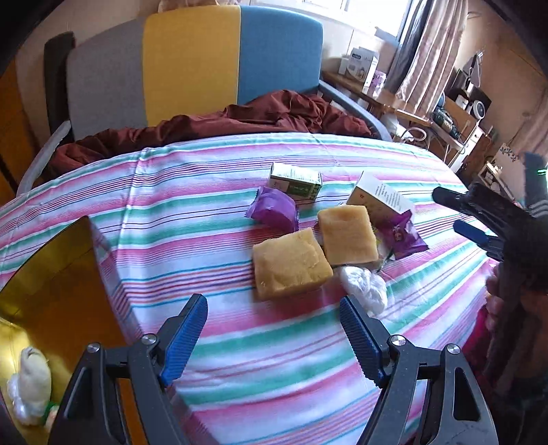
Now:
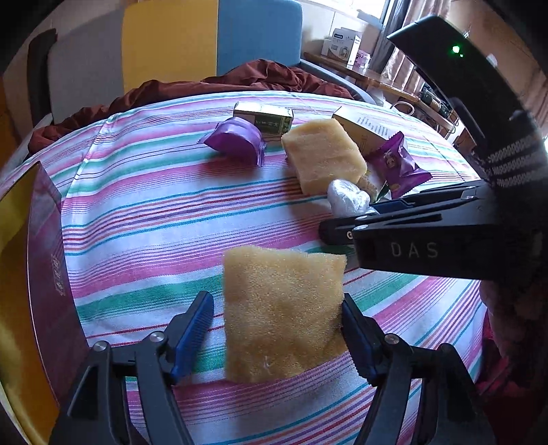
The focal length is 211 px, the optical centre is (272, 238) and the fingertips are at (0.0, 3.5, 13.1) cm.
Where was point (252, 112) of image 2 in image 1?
[287, 179]
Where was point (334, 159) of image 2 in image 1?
[356, 248]
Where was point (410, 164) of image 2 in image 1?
[413, 236]
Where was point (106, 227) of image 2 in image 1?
[172, 288]
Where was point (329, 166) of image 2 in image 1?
[352, 252]
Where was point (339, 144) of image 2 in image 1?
[362, 234]
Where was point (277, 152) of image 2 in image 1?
[308, 218]
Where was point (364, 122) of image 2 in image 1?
[381, 192]
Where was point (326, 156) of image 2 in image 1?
[351, 244]
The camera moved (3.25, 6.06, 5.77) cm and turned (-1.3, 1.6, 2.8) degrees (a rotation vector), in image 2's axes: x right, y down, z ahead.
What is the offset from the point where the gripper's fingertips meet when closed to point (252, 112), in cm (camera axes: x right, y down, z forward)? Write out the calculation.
Same point in image 1: (287, 179)
Lens distortion: too large to triangulate
Depth: about 21.2 cm
Right of the camera: about -2.3 cm
Down from the camera: about -14.7 cm
From the fingertips = (right, down, depth) - fingertips = (-2.3, -14.7, 21.2) - (0.0, 3.5, 13.1) = (-2.3, -18.2, 8.1) cm
Between the fingers? no
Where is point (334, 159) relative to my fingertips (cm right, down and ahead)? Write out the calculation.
Same point in image 1: (356, 248)
Lens distortion: too large to triangulate
Depth: about 15.3 cm
Right of the camera: about 4.9 cm
Down from the camera: about -6.3 cm
From the fingertips = (right, down, depth) - fingertips = (4.9, -6.3, 15.3) - (0.0, 3.5, 13.1) = (4.9, -9.8, 2.2) cm
Between the fingers? no
